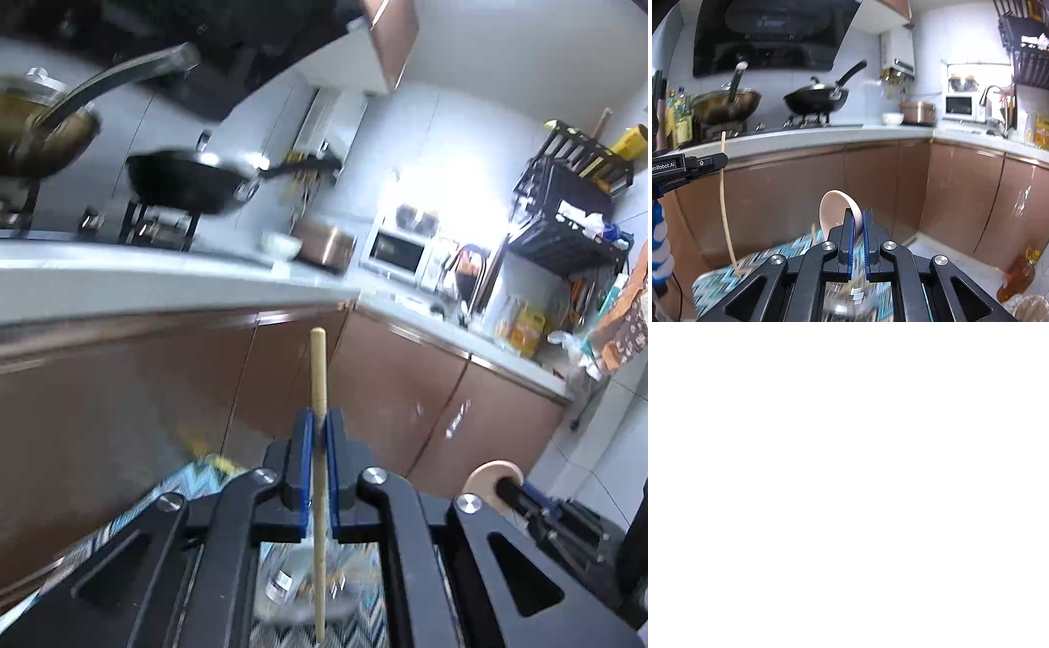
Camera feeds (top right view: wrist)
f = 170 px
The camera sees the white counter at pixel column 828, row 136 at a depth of 0.498 meters.
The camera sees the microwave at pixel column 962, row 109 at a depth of 1.114 meters.
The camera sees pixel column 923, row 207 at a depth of 0.989 meters.
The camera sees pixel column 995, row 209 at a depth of 0.594 meters.
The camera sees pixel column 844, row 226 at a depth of 0.097 meters.
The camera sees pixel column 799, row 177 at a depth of 0.471 meters.
